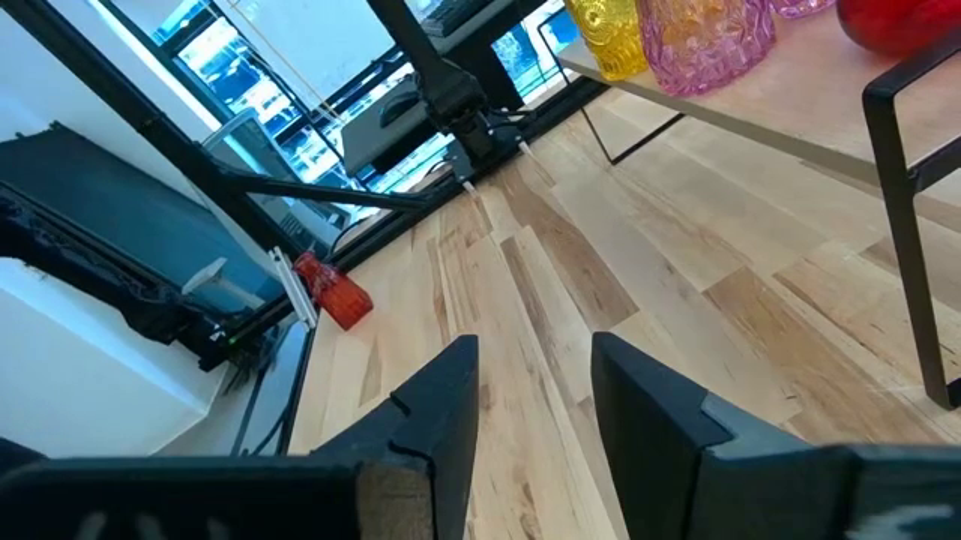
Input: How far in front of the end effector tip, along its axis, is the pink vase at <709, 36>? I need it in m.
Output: The forward offset of the pink vase at <709, 36> from the gripper's fingertips along the gripper's axis is 0.197 m.
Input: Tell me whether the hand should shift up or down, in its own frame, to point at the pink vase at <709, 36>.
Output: For pointing at the pink vase at <709, 36>, the required vertical shift in the gripper's own frame is up.
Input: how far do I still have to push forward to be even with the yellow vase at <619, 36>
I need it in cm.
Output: Counting only the direction the gripper points, the yellow vase at <619, 36> is ahead of the jaw tips by 28.5 cm.
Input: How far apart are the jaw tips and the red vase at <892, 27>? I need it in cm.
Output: Right now, the red vase at <892, 27> is 21.1 cm from the gripper tips.
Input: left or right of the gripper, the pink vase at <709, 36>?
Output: With respect to the fingers, the pink vase at <709, 36> is located on the right.
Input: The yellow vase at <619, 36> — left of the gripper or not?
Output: Nope.
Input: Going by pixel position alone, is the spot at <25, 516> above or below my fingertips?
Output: The spot at <25, 516> appears below the fingertips in the photo.
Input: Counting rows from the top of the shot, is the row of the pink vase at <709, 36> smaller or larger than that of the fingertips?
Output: The row number is smaller for the pink vase at <709, 36>.
